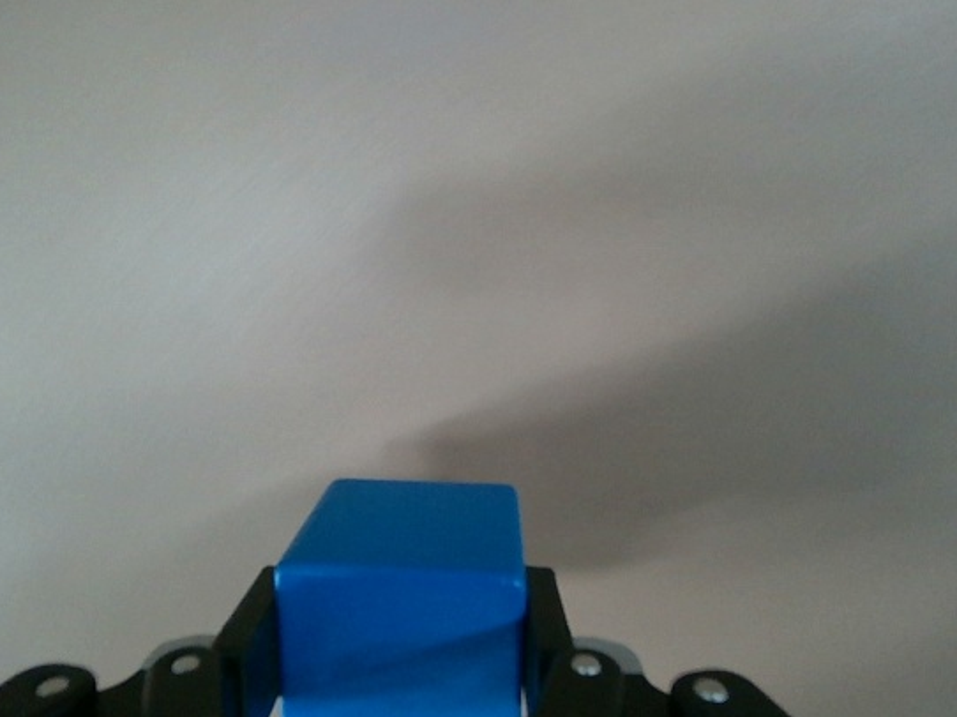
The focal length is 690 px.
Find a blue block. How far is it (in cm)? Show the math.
Pixel: (403, 574)
Opposite edges: (279, 628), (521, 628)
Apparent size = 521 − 279 = 242 px
Physical size ≈ 4.6 cm
Depth = focal length × physical size ÷ apparent size = 690 × 4.6 ÷ 242 = 13.1 cm
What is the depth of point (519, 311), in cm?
21.0
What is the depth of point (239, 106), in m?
0.203
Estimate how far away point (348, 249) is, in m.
0.210
